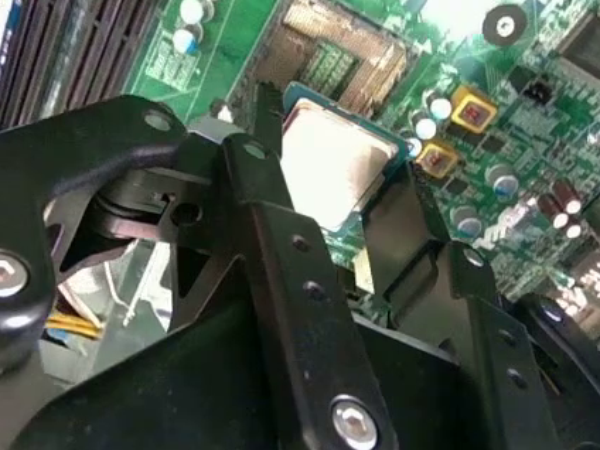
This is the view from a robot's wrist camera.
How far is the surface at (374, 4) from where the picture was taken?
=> About 15.1 cm
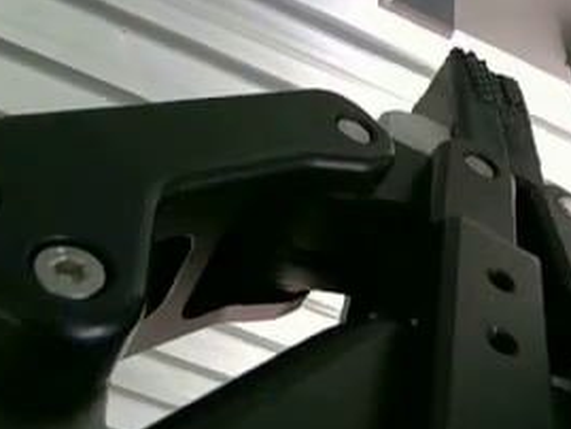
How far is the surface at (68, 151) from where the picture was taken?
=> About 9.2 cm
